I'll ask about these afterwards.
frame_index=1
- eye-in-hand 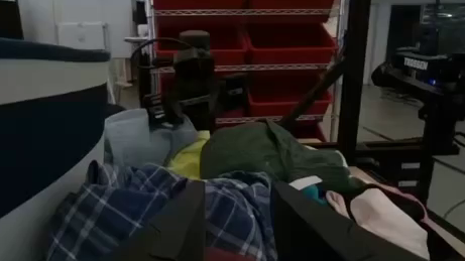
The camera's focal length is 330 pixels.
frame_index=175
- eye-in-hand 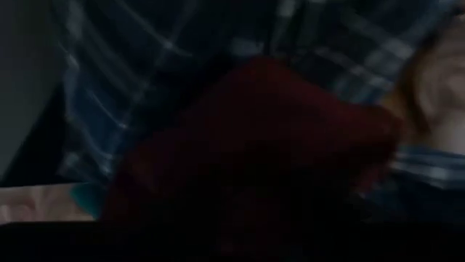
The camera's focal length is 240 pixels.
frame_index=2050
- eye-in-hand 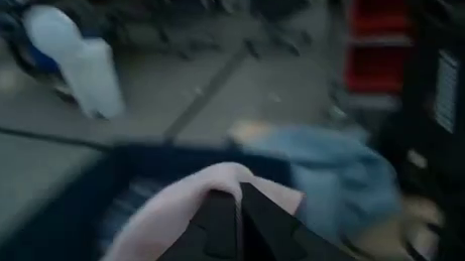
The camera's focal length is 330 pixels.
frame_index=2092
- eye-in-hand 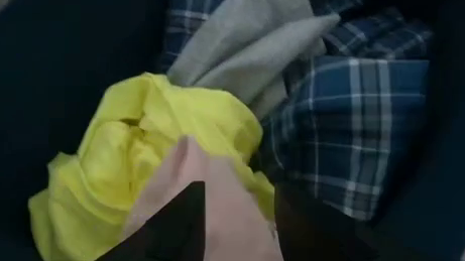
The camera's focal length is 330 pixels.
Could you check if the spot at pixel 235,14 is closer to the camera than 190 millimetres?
No.
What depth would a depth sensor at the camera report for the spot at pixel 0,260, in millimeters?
200 millimetres.
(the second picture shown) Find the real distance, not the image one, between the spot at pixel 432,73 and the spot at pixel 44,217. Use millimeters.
351 millimetres.
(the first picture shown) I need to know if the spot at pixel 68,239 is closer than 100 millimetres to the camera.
No.
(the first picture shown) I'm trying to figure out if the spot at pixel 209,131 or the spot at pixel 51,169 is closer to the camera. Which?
The spot at pixel 51,169.
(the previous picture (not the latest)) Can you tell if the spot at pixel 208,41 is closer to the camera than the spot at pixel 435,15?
No.
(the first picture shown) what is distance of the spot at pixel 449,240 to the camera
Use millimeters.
442 millimetres.
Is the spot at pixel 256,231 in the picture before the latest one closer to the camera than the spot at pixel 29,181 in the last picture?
Yes.
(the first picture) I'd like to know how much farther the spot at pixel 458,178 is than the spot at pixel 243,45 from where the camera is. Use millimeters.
677 millimetres.
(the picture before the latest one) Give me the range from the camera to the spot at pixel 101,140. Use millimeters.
2492 millimetres.
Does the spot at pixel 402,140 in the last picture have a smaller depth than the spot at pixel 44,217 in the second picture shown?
No.
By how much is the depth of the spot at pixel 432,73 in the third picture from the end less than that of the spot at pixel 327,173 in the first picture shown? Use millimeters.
226 millimetres.
